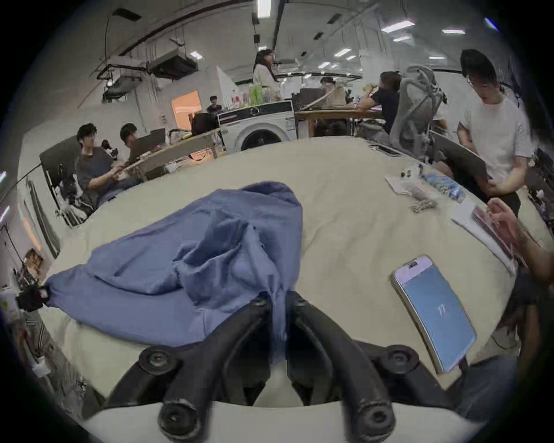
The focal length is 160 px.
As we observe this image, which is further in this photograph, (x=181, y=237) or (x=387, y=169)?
(x=387, y=169)

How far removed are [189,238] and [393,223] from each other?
0.352m

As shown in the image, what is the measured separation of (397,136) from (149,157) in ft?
6.057

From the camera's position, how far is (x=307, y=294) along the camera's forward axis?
0.572ft

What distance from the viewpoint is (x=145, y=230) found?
309 millimetres

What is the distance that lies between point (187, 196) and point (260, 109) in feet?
3.246

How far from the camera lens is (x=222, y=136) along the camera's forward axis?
45.10 inches

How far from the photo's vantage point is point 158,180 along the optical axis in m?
0.866

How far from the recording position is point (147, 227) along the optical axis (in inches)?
12.68

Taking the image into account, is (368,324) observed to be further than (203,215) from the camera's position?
No

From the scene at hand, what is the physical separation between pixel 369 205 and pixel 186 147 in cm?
129.9

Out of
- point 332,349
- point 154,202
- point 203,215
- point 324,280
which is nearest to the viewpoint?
point 332,349

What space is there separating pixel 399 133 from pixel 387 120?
0.748 ft

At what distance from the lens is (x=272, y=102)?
104.6 centimetres

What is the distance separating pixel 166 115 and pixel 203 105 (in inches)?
57.48

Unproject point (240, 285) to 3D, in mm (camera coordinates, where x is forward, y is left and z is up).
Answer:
(159, 38, -66)

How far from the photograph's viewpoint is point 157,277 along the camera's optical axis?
0.192m

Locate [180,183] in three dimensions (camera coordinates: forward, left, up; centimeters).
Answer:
(63.5, 42.7, 16.9)

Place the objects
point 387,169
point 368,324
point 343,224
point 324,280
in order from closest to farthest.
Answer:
point 368,324 → point 324,280 → point 343,224 → point 387,169

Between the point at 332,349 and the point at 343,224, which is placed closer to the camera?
the point at 332,349

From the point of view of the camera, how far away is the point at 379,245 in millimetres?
207

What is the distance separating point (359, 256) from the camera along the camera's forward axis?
0.658ft

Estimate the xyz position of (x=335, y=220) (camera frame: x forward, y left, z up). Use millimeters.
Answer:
(269, -99, 3)
